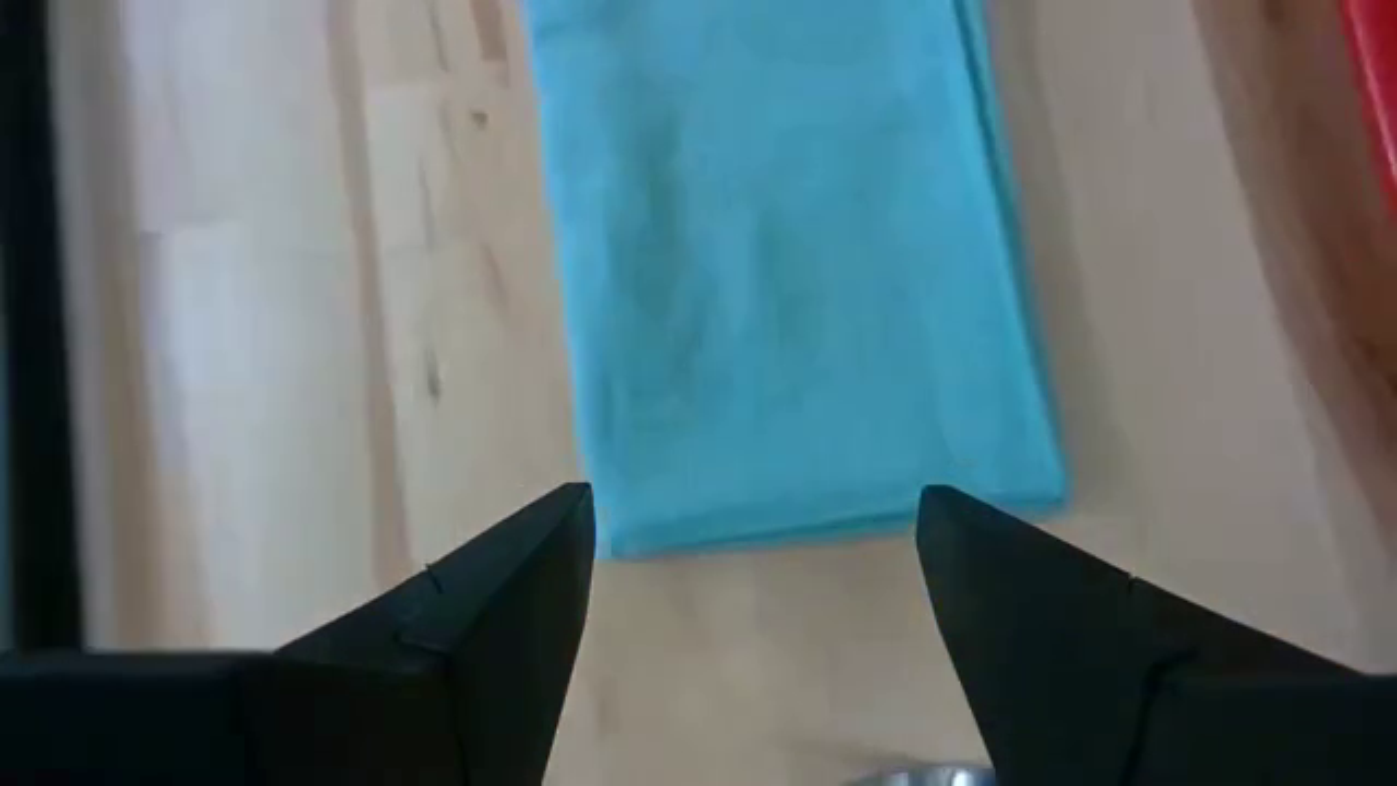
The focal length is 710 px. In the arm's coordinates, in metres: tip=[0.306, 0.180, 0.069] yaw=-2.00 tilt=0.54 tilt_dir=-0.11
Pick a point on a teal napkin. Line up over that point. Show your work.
Teal napkin: pixel (808, 374)
Where the gripper would land: (800, 518)
Error right in the image ≈ 0.003 m
Error up in the image ≈ 0.039 m
Image right, in the arm's axes = (cos(yaw), sin(yaw)) = (cos(-2.00), sin(-2.00)) = (-0.416, -0.909)
Image up, in the arm's axes = (-sin(yaw), cos(yaw)) = (0.909, -0.416)
Move = error right × image right + error up × image up = 0.003 × (-0.416, -0.909) + 0.039 × (0.909, -0.416) = (0.034, -0.019) m
New position = tip + move = (0.306, 0.180) + (0.034, -0.019) = (0.340, 0.161) m
Distance to move = √(0.034² + (-0.019)²) = 0.039 m
Lined up before the move (within 0.02 m)? 0.039 ≥ 0.02, so no
